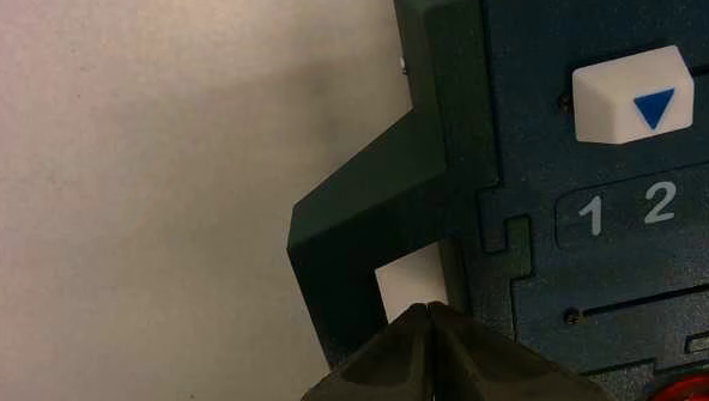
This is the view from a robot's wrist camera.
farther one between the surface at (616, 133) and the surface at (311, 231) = The surface at (311, 231).
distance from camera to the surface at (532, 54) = 9.2 centimetres.
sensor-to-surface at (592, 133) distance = 9.2 centimetres.
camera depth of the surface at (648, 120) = 8.3 centimetres.
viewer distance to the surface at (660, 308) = 12.2 centimetres.
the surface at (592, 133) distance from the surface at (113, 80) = 16.0 centimetres.
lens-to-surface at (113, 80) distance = 18.7 centimetres.
